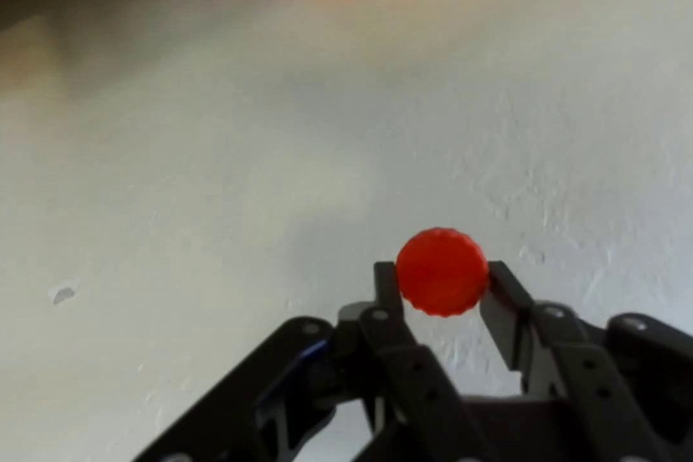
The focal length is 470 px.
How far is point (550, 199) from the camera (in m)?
0.239
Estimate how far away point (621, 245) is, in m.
0.223
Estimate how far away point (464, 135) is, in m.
0.267
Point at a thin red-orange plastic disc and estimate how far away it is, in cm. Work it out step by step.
Position in the image: (442, 271)
Opposite edges: (396, 272), (487, 272)
Size in the image = 487 - 396 = 91 px
Real size ≈ 3.0 cm
Depth = focal length · real size / size in the image = 470 · 3.0 / 91 = 15.5 cm
